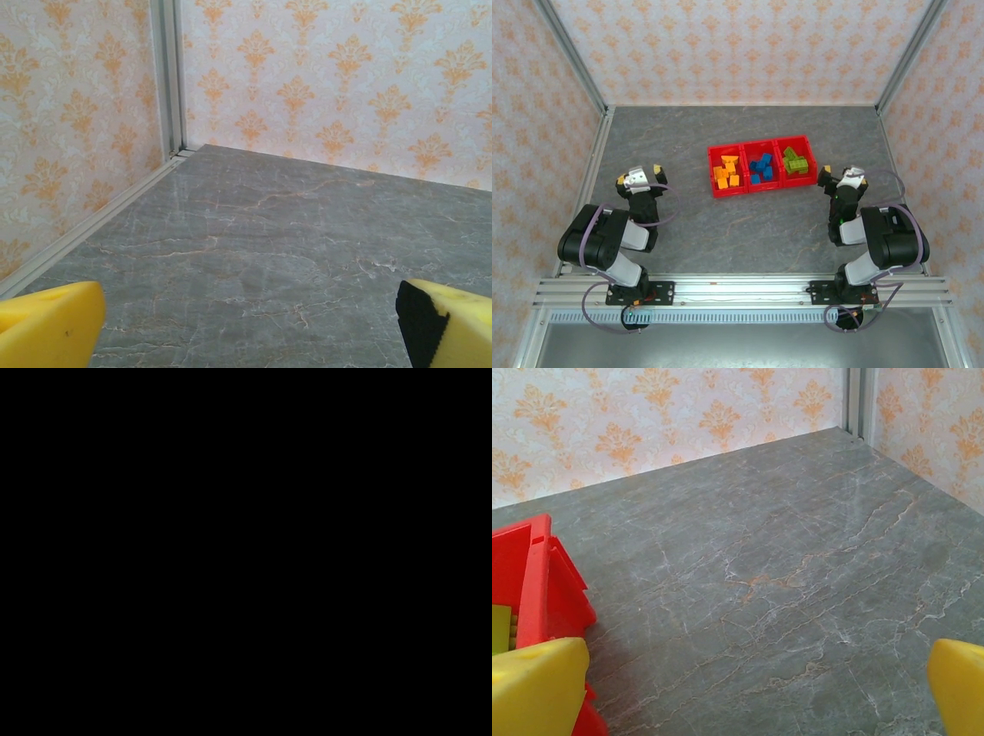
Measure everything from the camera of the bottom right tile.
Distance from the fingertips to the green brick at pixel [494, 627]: 20.1 cm.
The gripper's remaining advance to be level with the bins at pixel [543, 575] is 7.8 cm.
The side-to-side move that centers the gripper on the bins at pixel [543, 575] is 11.3 cm left.
